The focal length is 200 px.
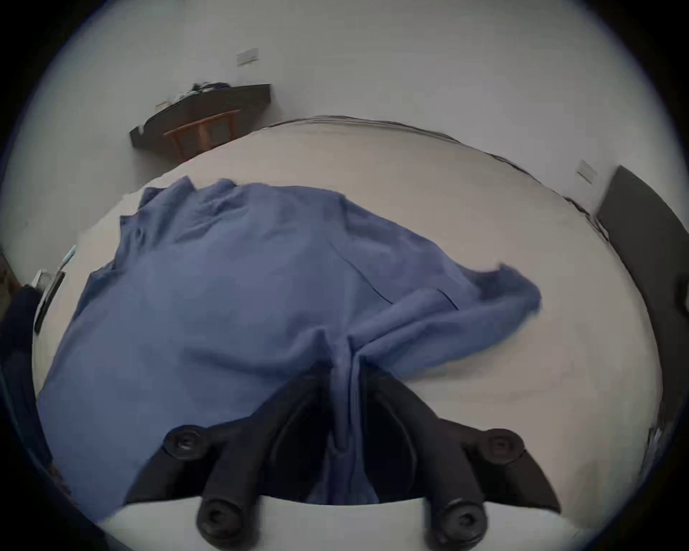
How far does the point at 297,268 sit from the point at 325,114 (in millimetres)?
1236

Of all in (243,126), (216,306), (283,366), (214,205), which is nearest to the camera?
(283,366)

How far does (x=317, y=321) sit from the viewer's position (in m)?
0.126

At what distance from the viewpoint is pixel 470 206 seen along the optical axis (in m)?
0.270

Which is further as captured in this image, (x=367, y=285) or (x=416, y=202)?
(x=416, y=202)

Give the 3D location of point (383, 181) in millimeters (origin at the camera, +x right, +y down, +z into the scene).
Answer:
(60, -148, 292)

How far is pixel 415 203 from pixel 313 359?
0.231m

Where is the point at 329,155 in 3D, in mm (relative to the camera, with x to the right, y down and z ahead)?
(-31, -248, 373)

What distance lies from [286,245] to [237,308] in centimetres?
7.2

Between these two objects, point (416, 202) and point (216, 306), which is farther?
point (416, 202)

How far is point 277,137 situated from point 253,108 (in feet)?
2.518

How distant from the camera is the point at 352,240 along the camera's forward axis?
0.598 ft

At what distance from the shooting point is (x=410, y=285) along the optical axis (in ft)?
0.482

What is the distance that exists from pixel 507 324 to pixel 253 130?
1644mm

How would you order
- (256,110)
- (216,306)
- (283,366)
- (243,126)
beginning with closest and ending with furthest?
1. (283,366)
2. (216,306)
3. (256,110)
4. (243,126)

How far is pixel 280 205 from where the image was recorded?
21.5 cm

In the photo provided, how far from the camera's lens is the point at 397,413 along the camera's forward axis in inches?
2.40

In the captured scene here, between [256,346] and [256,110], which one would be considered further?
[256,110]

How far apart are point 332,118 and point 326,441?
1204mm

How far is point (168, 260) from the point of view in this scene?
16.0 cm

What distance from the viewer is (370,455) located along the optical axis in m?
0.066

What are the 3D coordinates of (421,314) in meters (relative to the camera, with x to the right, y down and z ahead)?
(0.047, 0.023, 0.117)

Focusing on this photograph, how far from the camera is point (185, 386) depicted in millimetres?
89
